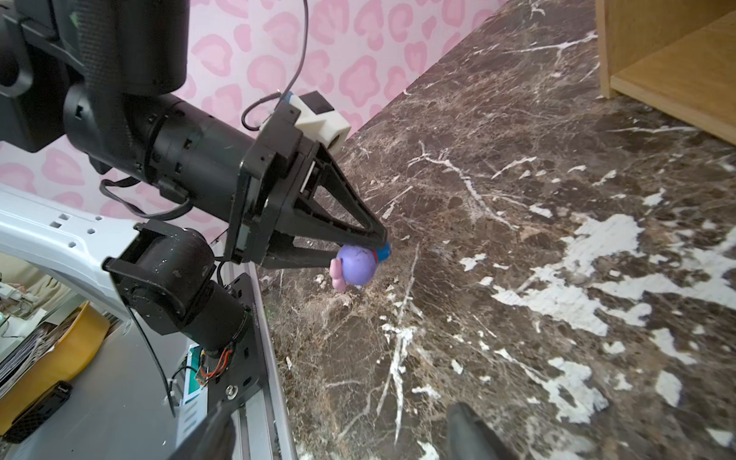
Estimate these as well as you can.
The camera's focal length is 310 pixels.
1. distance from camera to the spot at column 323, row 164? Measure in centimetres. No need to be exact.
~21 centimetres
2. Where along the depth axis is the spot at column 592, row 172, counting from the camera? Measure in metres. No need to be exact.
~0.28 metres
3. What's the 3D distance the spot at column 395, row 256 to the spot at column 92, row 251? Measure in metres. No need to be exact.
~0.29 metres
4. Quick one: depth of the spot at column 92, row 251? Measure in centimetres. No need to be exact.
~25 centimetres
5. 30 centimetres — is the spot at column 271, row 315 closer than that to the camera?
No
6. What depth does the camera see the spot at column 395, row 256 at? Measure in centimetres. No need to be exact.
~33 centimetres
